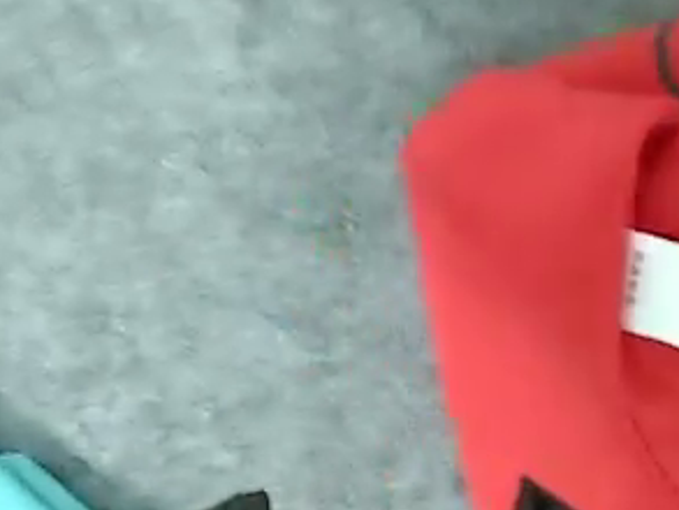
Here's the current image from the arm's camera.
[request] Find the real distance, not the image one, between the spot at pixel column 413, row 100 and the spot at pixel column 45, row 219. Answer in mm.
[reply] around 81 millimetres
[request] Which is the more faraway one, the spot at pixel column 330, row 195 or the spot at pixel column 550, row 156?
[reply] the spot at pixel column 330, row 195
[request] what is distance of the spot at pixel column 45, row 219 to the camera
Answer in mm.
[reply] around 222 millimetres
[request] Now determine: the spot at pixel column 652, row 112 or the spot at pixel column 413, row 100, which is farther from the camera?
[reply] the spot at pixel column 413, row 100
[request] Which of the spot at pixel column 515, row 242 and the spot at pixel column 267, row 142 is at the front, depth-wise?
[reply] the spot at pixel column 515, row 242
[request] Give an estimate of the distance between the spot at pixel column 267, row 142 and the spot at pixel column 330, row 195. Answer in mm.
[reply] around 17 millimetres
